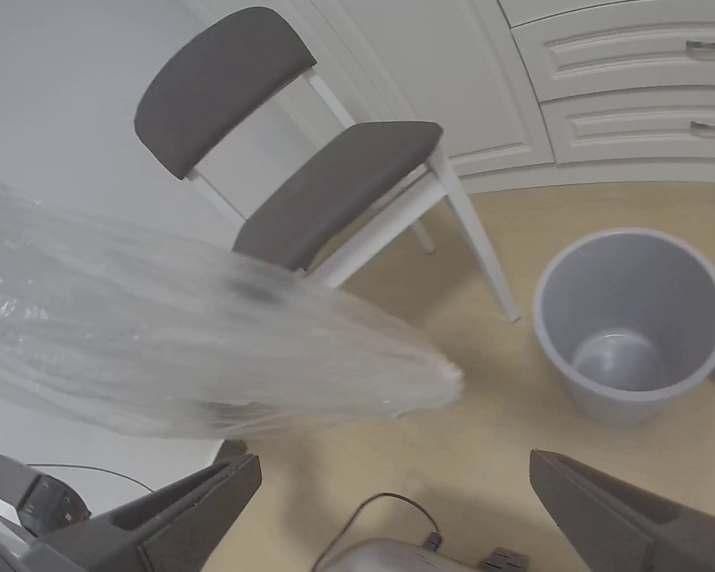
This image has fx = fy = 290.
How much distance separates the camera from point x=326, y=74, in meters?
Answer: 0.795 meters from the camera.
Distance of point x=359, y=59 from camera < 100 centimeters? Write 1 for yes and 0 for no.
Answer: 1
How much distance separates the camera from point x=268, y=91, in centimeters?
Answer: About 55.6 centimeters.
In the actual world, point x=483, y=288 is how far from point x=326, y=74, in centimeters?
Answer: 77.3 centimeters
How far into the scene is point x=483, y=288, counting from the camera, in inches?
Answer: Roughly 26.7 inches.
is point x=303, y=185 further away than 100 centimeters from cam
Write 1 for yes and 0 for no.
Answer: 0
